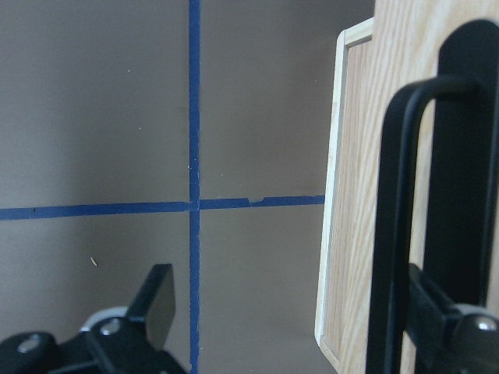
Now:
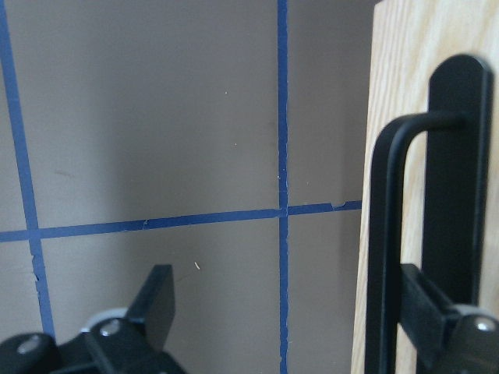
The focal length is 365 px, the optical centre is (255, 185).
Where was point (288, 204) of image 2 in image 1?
[200, 197]
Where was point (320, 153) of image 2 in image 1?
[236, 143]
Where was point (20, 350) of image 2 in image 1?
on the gripper
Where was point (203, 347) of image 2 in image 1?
hidden
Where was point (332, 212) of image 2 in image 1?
[249, 208]
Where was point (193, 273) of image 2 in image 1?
[90, 270]
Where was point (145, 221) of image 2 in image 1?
[32, 209]
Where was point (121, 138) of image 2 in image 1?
[4, 114]
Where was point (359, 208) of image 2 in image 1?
[278, 205]
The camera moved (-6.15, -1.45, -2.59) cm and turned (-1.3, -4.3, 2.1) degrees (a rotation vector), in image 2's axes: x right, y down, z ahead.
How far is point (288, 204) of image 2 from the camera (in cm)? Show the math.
Match in image 1: (200, 197)
Lens distortion: small
Corrected for the turn = (200, 197) rotated by (1.3, 4.3, -2.1) degrees = (228, 190)
Shift in x = 228 - 288 = -60 px
Pixels from centre = 228 - 255 = -27 px
Depth = (focal length × move right - pixels from centre × move ahead) / shift = (365 × (-6.15) - (-27) × (-2.59)) / (-60) = (-2244.75 - 69.93) / (-60) = -2314.68 / (-60) = 38.6 cm
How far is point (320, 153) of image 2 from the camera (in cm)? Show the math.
Match in image 1: (236, 143)
Lens distortion: small
Corrected for the turn = (236, 143) rotated by (1.3, 4.3, -2.1) degrees = (262, 135)
Shift in x = 262 - 320 = -58 px
Pixels from centre = 262 - 255 = 7 px
Depth = (focal length × move right - pixels from centre × move ahead) / shift = (365 × (-6.15) - 7 × (-2.59)) / (-58) = (-2244.75 - (-18.13)) / (-58) = -2226.62 / (-58) = 38.4 cm
